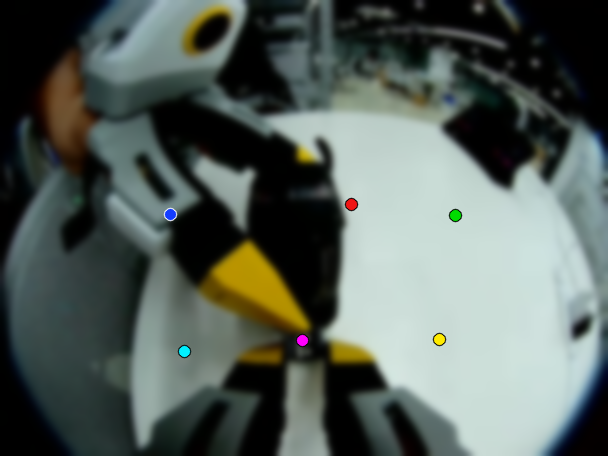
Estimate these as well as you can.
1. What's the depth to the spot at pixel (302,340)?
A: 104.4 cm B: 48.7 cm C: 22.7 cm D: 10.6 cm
D
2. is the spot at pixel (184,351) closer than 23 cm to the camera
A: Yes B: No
A
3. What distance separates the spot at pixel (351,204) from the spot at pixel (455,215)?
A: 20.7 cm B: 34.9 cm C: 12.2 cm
C
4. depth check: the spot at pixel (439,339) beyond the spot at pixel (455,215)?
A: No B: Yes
A
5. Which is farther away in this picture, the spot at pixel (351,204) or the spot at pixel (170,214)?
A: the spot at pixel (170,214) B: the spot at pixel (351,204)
B
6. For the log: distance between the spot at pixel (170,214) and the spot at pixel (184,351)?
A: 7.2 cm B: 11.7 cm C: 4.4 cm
B
